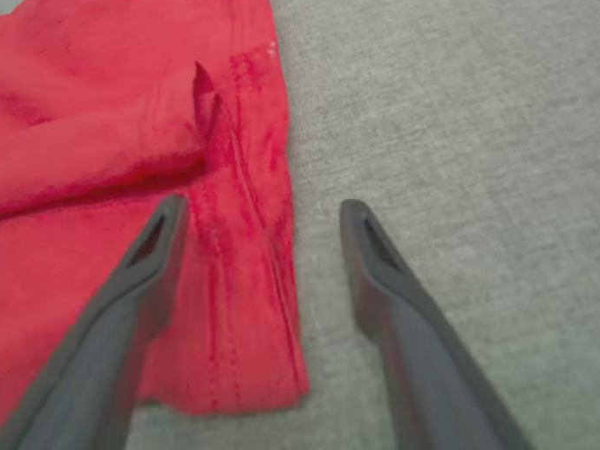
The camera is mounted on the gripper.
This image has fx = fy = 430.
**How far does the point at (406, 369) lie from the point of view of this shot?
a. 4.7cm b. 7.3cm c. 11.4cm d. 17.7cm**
b.

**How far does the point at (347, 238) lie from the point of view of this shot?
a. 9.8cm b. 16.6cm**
a.

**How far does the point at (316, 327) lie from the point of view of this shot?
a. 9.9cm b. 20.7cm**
a.

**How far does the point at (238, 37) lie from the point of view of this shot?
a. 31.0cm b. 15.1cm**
b.

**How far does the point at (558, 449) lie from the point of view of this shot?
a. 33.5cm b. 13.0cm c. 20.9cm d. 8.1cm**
d.

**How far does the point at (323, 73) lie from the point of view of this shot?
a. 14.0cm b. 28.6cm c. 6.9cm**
a.

